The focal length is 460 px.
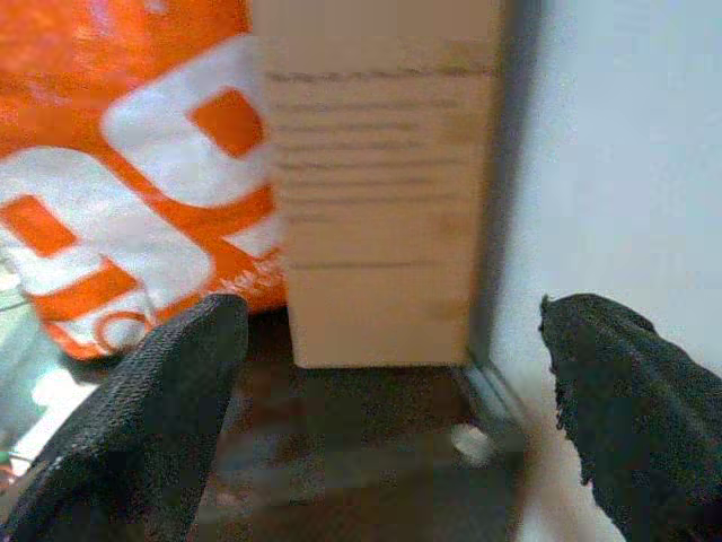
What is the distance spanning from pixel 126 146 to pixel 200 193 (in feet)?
0.246

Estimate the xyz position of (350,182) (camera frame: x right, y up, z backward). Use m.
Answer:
(-0.008, 0.072, -0.390)

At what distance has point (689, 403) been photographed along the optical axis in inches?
2.46

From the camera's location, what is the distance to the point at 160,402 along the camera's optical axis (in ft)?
0.210

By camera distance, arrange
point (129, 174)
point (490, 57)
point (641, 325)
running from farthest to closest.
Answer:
point (129, 174)
point (490, 57)
point (641, 325)

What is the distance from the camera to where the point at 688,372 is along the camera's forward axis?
68 millimetres

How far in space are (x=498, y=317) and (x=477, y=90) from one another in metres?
0.247

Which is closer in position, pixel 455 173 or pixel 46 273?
pixel 455 173

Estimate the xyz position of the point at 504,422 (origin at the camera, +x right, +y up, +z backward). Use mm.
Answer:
(132, -142, -414)

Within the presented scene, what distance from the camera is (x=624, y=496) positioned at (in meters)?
0.073

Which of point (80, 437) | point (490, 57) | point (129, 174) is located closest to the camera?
point (80, 437)

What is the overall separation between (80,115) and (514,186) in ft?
1.297

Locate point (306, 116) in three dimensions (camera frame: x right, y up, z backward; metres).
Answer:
(-0.043, 0.119, -0.363)

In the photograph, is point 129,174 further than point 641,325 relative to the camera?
Yes

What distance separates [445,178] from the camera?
0.386 meters

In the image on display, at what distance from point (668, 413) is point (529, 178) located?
0.373 metres

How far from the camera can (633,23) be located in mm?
285

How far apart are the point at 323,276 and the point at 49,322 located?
1.006 feet

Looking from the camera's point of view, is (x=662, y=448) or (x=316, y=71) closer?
(x=662, y=448)

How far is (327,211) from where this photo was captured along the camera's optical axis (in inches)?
15.95

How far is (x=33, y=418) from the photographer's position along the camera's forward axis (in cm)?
44.2

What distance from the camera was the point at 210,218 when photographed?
459 mm

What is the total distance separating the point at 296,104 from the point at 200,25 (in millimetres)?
117
